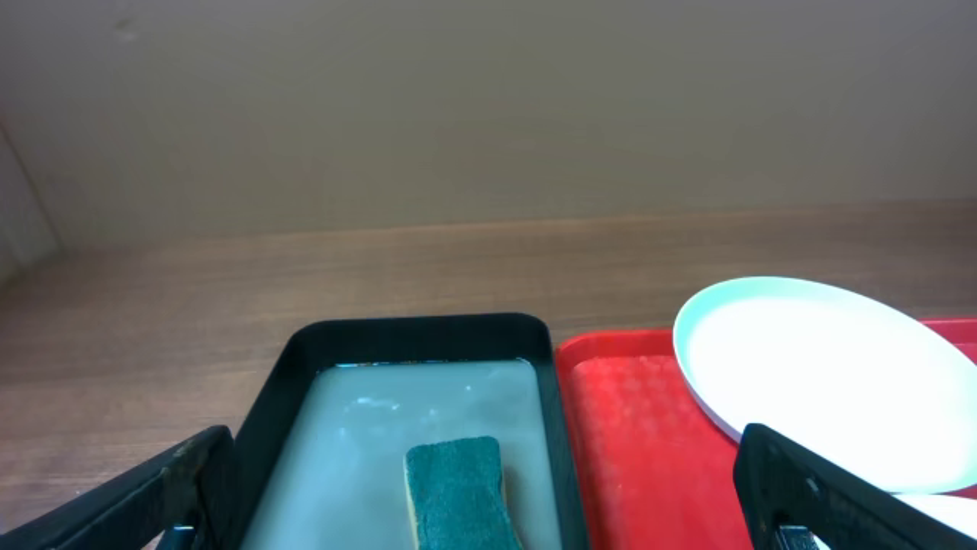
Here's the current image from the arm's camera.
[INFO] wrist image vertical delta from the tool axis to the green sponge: Down 13.6 centimeters
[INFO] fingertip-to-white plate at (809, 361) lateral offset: Right 23.5 centimeters
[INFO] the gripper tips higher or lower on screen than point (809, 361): Lower
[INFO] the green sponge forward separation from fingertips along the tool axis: 12.1 centimeters
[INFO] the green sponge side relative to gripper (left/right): Left
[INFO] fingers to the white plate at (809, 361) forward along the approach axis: 22.6 centimeters
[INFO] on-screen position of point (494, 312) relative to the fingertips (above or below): Above
